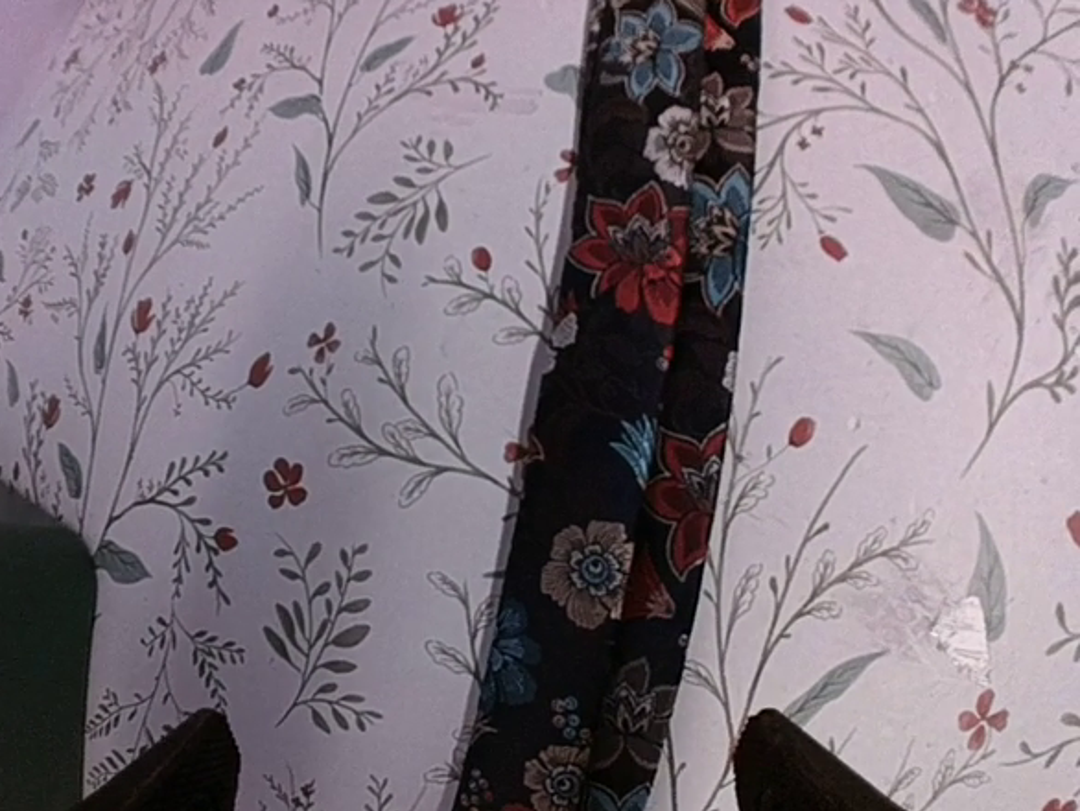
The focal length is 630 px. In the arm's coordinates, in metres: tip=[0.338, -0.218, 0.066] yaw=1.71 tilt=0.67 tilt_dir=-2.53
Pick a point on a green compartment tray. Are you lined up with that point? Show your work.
Green compartment tray: at (4, 575)
Going straight down, the gripper lands at: (560, 680)
Gap right in the picture: about -0.183 m
Gap up in the picture: about 0.014 m
Picture right, in the arm's axes = (cos(yaw), sin(yaw)) = (cos(1.71), sin(1.71)) = (-0.139, 0.990)
Picture up, in the arm's axes = (-sin(yaw), cos(yaw)) = (-0.990, -0.139)
Move = gap right * picture right + gap up * picture up = -0.183 * (-0.139, 0.990) + 0.014 * (-0.990, -0.139) = (0.012, -0.183) m
Target = tip + move = (0.338, -0.218) + (0.012, -0.183) = (0.350, -0.401) m
Length of the move = sqrt(0.012^2 + (-0.183)^2) = 0.183 m
Lined up (within 0.02 m)? 0.183 >= 0.02, so no
